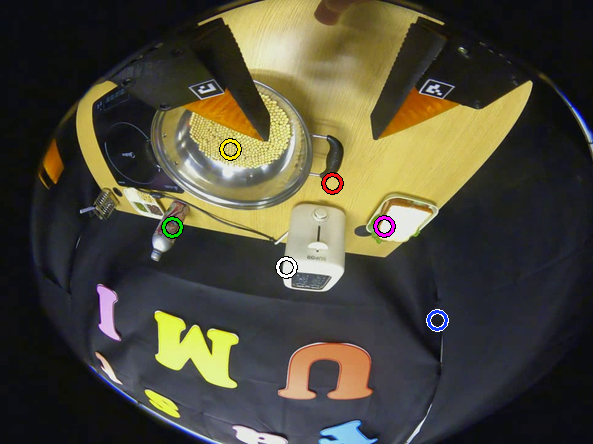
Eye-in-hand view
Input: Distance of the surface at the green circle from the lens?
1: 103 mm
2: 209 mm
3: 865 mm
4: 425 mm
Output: 4
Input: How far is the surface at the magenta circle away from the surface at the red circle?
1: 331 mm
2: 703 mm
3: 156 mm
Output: 3
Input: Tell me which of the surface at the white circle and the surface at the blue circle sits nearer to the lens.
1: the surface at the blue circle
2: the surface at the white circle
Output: 2
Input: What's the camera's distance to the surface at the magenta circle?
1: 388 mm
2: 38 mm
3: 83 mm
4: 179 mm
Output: 1
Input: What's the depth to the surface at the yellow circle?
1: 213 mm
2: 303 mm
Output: 2
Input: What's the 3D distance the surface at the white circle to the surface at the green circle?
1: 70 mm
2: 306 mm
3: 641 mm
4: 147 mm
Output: 2
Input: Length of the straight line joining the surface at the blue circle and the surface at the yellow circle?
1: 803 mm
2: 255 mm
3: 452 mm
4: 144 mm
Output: 1
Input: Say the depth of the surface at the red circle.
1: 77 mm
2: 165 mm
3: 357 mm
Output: 3
